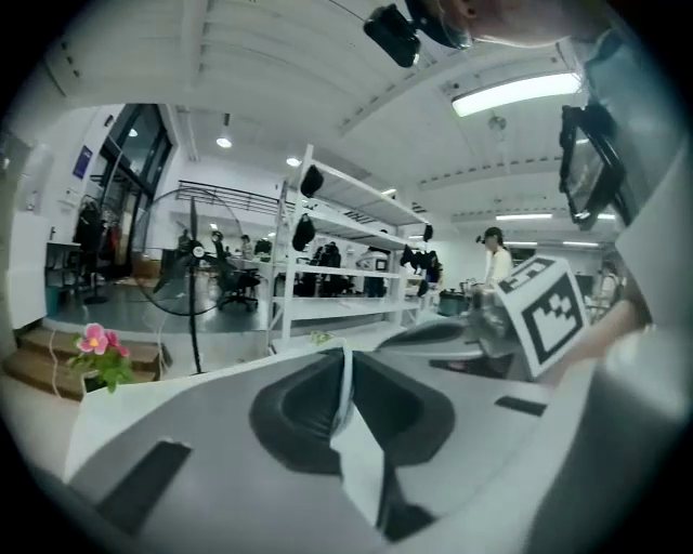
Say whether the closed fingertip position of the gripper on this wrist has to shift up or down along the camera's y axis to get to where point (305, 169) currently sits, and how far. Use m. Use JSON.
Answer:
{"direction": "up", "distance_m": 0.843}

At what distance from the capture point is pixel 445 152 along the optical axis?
1869mm

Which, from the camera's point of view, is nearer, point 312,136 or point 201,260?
point 201,260

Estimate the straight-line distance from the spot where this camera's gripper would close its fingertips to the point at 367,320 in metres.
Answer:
2.639

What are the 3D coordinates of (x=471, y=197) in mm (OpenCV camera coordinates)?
(2703, -1618, 2821)

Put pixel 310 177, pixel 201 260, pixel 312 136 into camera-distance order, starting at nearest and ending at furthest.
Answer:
pixel 201 260, pixel 310 177, pixel 312 136

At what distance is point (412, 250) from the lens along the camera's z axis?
1.918m

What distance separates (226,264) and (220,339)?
85.7 cm

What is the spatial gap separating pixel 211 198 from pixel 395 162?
267.8 cm

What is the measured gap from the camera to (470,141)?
149.2 cm

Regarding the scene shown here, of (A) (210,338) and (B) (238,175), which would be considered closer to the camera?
(A) (210,338)

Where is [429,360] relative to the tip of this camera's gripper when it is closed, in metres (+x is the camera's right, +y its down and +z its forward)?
(0.065, 0.024, 0.013)

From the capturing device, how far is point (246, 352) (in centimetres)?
144.9

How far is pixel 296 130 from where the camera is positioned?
1537 mm

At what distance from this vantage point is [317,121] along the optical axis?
1.598 metres

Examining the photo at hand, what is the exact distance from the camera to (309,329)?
195.3cm

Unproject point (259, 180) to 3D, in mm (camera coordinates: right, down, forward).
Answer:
(-3571, -3833, 5780)

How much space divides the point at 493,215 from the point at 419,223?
2.969 metres

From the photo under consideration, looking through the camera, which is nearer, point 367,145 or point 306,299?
point 306,299

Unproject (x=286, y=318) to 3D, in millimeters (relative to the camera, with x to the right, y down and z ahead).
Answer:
(-426, 333, 1114)

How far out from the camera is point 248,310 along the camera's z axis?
212.8 cm

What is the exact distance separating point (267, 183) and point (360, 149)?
18.497 ft

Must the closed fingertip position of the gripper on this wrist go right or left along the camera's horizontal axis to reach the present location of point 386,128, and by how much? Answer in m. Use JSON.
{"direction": "right", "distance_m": 0.513}

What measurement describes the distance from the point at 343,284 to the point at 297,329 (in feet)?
4.586

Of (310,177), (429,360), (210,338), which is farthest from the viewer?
(210,338)

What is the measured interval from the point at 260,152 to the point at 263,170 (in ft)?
3.284

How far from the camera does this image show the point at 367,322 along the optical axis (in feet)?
8.347
